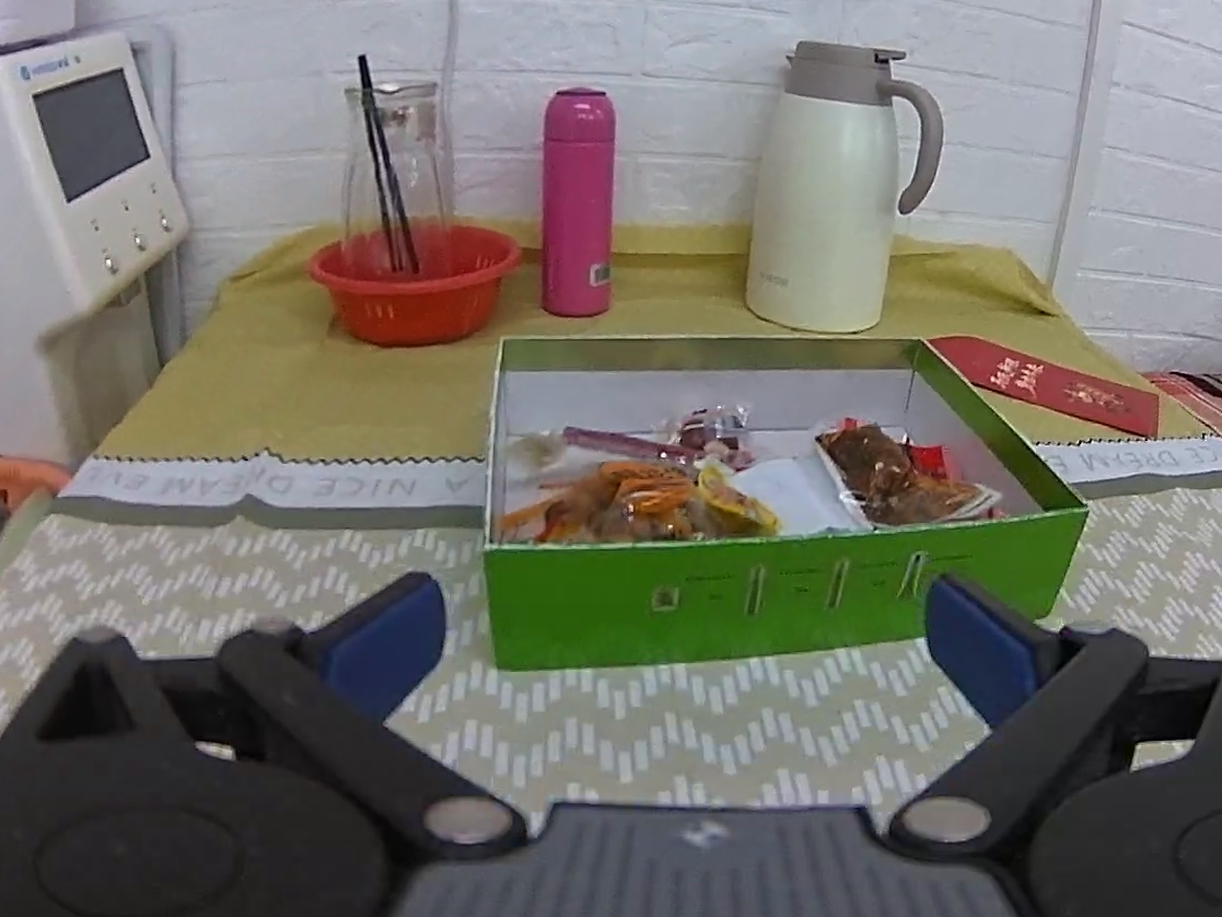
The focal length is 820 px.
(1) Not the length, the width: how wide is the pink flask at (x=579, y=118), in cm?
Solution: Probably around 6.1 cm.
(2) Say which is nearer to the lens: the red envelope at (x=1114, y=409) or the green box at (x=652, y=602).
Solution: the green box
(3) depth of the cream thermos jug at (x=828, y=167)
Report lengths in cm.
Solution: Around 68.3 cm.
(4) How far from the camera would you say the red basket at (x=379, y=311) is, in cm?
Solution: Approximately 60.0 cm.
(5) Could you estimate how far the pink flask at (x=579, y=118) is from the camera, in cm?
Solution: The depth is 65.6 cm.
